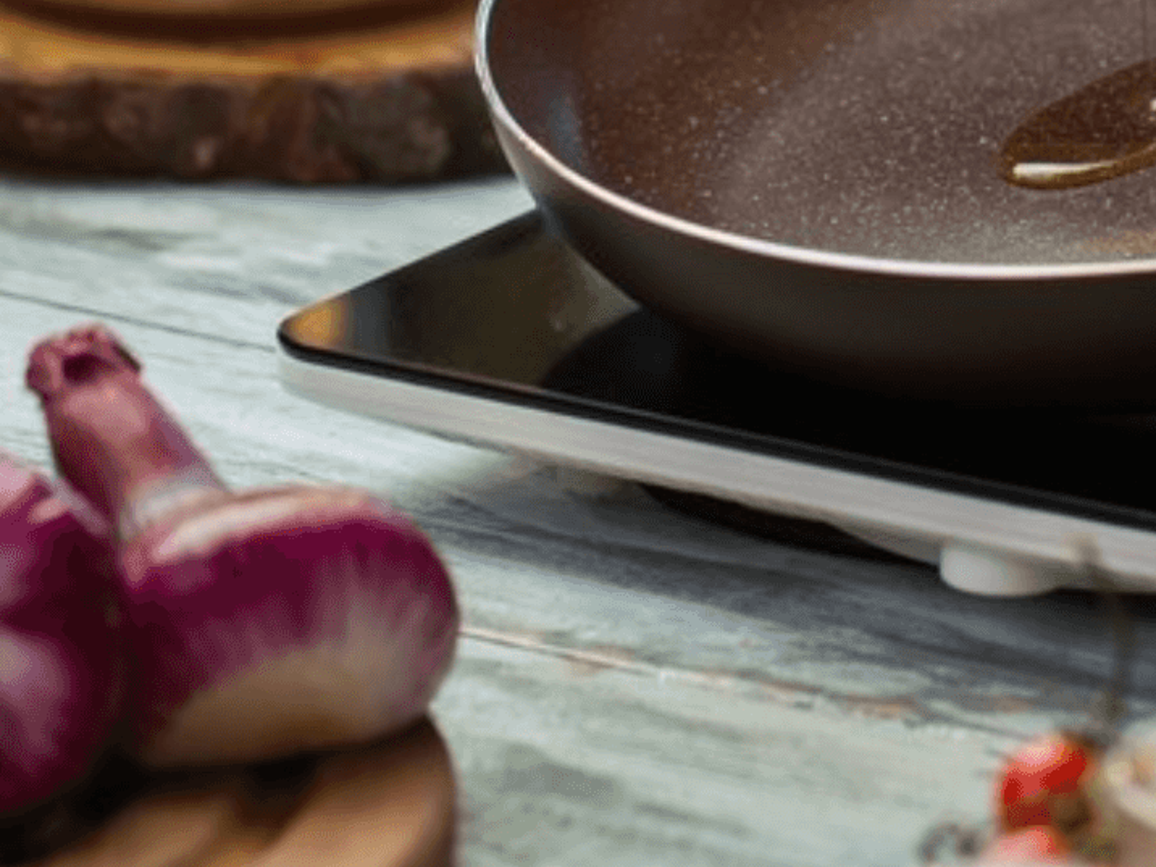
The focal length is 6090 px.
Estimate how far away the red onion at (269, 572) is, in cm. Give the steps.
Opposite edges: (102, 327), (228, 764)
True size ≈ 8.2 cm
Size in pixels = √((228 - 102)² + (764 - 327)²) = 455 px
Distance = focal length × true size / size in pixels = 6090 × 8.2 / 455 = 109.8 cm
